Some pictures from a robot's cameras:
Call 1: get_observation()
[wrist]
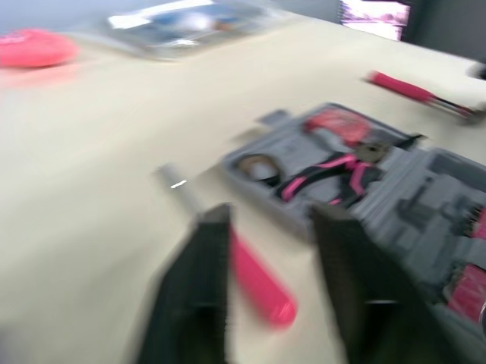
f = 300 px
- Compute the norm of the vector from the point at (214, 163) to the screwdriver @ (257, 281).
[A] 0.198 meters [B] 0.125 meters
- [B]
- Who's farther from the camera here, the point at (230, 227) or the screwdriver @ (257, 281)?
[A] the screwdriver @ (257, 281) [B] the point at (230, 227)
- [A]
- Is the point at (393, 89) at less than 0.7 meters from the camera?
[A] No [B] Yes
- [B]
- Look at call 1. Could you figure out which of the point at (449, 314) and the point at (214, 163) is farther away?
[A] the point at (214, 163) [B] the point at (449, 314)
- [A]
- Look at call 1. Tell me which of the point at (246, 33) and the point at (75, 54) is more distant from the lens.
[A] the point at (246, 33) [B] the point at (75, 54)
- [A]
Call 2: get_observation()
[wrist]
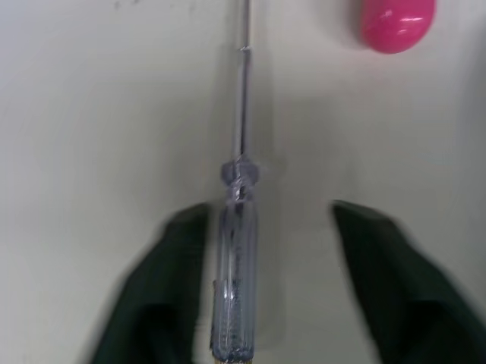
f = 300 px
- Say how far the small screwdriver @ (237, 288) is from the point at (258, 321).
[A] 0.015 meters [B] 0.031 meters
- [A]
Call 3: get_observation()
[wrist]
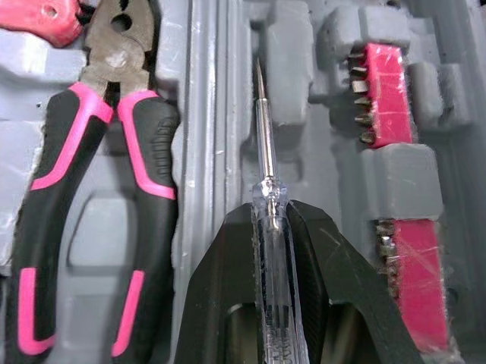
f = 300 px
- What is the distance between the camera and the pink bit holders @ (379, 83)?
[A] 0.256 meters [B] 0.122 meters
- [B]
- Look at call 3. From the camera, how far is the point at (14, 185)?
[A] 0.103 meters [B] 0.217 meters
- [A]
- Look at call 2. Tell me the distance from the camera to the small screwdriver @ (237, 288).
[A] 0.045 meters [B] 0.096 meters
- [B]
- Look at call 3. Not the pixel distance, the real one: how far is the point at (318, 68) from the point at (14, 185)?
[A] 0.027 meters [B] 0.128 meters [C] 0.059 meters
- [B]
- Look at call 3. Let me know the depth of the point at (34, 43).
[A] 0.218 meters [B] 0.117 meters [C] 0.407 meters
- [B]
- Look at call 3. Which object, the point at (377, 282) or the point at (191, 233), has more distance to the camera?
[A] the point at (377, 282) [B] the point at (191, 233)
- [B]
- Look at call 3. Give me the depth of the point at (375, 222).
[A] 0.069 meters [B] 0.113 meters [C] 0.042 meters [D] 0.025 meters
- [B]
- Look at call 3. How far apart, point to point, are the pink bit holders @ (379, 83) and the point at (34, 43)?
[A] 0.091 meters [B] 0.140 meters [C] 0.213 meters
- [B]
